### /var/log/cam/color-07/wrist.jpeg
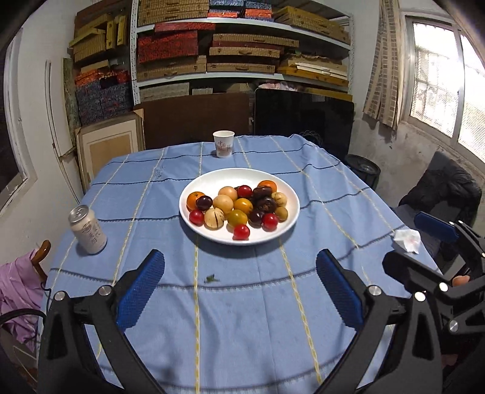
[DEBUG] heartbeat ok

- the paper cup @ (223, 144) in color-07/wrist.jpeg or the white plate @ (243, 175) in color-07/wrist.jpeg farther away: the paper cup
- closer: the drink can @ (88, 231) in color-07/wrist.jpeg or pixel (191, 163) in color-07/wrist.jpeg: the drink can @ (88, 231) in color-07/wrist.jpeg
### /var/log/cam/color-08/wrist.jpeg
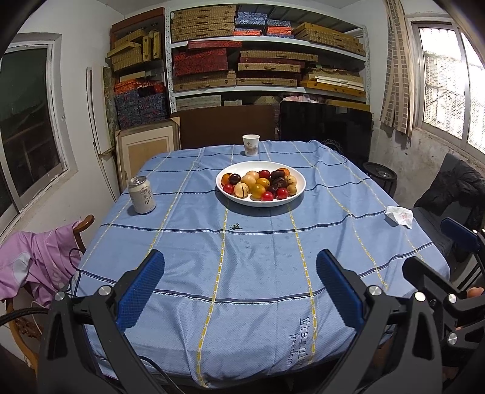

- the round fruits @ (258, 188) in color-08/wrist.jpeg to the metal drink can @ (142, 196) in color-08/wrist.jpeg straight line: 307 millimeters
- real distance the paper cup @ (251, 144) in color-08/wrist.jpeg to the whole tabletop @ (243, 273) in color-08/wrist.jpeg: 573 millimeters
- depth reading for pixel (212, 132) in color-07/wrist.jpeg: 1380 millimeters
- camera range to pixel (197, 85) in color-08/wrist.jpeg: 1325 millimeters
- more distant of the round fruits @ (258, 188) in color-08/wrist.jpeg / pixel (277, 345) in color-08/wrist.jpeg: the round fruits @ (258, 188) in color-08/wrist.jpeg
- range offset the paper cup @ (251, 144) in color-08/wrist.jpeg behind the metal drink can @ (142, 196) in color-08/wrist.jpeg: 316 millimeters
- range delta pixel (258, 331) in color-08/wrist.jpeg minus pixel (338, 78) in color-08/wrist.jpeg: -1083 millimeters
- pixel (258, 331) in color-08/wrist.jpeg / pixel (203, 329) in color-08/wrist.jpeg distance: 77 millimeters
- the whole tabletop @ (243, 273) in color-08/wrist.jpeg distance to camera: 310 millimeters
